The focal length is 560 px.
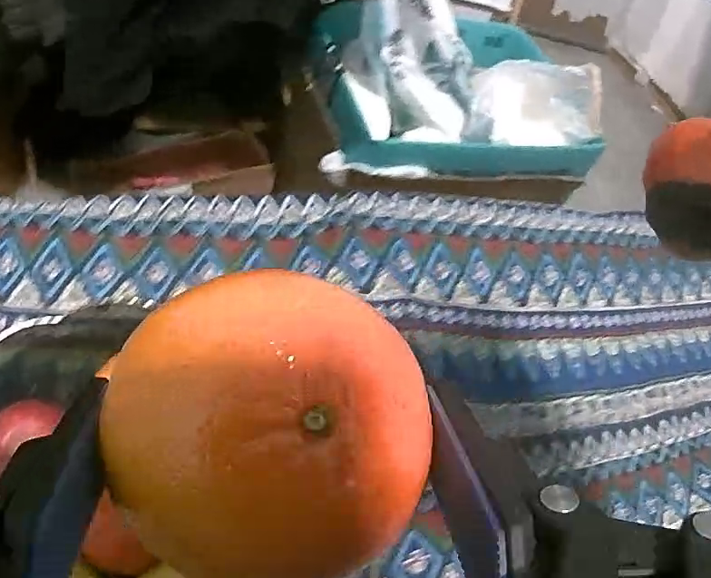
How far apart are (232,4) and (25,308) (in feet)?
1.373

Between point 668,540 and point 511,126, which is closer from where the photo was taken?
point 668,540

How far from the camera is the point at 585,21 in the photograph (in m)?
1.721

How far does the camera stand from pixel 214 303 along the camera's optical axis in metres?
0.095

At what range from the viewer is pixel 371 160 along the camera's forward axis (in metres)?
0.554

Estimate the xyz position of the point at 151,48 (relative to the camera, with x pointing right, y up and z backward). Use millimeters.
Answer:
(-203, 246, -503)

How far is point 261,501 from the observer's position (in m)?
0.081

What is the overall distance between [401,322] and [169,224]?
176 millimetres

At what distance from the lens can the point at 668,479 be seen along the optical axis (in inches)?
14.99

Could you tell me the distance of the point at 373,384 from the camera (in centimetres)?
9.3

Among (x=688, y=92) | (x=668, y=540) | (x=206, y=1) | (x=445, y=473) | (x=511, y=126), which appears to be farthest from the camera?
(x=688, y=92)

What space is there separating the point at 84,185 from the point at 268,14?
0.380 meters

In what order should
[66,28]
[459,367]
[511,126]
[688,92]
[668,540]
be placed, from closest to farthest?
[668,540], [459,367], [66,28], [511,126], [688,92]

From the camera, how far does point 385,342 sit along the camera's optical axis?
0.101 meters

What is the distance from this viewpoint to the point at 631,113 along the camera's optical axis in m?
1.575

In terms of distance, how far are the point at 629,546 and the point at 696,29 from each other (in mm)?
2005

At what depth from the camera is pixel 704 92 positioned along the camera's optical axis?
1.523m

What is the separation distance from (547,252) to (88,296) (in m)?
0.368

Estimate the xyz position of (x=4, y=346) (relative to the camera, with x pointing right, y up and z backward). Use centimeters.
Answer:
(-19.5, -3.6, -26.8)

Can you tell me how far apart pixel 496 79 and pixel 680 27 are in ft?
4.801

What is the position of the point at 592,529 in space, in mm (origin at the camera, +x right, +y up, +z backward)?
(37, -36, -73)

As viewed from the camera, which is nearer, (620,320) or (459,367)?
(459,367)

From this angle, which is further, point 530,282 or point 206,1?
point 206,1
